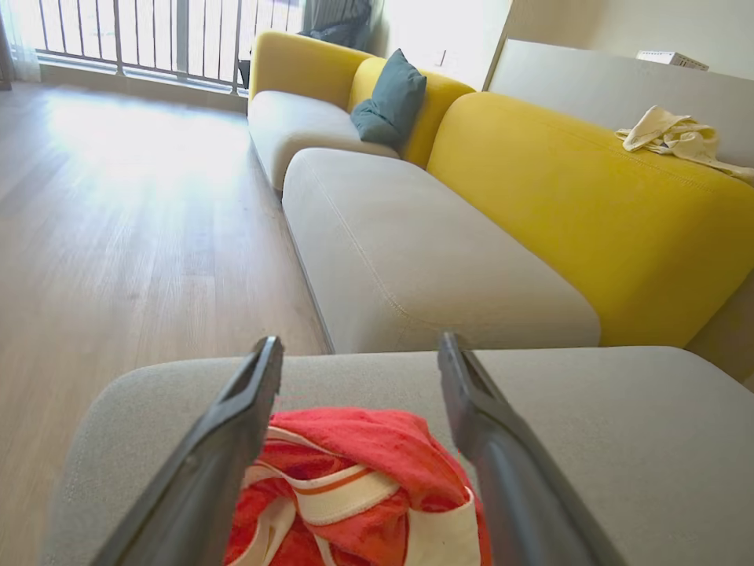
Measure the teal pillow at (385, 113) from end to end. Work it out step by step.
Actual size ≈ 35.3 cm
Edges: (372, 142), (410, 65)
Size in pixels = √((410 − 372)² + (142 − 65)²) = 86 px
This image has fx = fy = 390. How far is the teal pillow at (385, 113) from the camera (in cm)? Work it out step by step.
Depth = focal length × actual size / size in pixels = 390 × 35.3 / 86 = 160.1 cm
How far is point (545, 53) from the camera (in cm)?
140.6
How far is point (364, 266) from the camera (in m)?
0.81
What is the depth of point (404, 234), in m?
0.90
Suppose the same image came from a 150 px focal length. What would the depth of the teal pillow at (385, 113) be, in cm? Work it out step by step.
Depth = focal length × actual size / size in pixels = 150 × 35.3 / 86 = 61.6 cm
